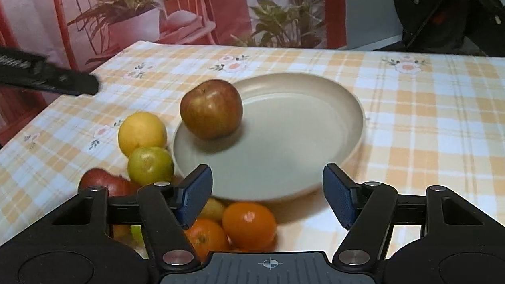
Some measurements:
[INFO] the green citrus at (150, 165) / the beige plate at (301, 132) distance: 155 millimeters
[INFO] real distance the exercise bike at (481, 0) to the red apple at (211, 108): 904 millimeters
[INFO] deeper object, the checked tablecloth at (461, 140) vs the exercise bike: the exercise bike
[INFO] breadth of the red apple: 65 millimeters
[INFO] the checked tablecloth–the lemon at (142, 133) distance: 327 millimeters
